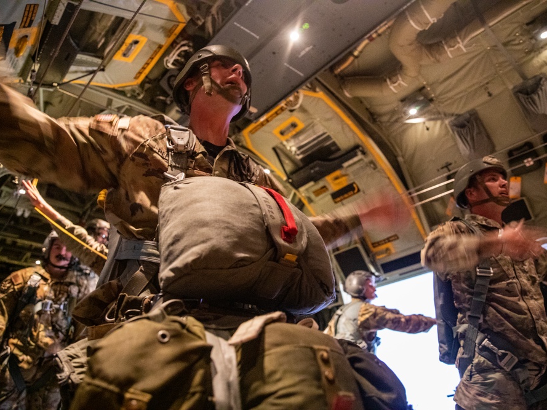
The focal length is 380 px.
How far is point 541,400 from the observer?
2.46m

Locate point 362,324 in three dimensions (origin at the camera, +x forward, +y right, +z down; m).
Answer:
(4.95, 1.16, 1.56)

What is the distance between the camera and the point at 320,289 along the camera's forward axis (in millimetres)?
1323

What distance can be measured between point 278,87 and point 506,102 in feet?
9.39

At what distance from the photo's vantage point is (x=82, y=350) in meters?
1.36

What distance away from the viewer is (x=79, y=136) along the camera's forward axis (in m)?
1.52

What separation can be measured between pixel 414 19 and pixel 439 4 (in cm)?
28

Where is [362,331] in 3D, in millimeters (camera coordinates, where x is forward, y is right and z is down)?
(4995, 1164, 1656)

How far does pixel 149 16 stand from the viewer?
3736mm

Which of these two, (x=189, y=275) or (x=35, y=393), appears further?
(x=35, y=393)

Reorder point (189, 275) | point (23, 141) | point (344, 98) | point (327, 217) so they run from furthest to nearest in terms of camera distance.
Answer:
point (344, 98), point (327, 217), point (23, 141), point (189, 275)

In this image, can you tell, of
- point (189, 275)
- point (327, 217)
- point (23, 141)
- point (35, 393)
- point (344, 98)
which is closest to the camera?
point (189, 275)

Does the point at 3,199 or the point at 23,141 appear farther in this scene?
the point at 3,199

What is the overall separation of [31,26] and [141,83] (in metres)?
1.87

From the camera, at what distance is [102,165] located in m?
1.58

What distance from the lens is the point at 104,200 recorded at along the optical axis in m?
1.74

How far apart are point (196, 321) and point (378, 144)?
16.3 ft

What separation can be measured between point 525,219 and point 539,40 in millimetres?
2079

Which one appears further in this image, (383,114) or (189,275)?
(383,114)

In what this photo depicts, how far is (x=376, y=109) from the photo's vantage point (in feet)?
17.9

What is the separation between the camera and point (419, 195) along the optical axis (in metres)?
5.48

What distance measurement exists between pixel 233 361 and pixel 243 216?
1.34ft

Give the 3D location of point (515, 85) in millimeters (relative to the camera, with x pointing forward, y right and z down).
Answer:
(4489, 2878, -1421)
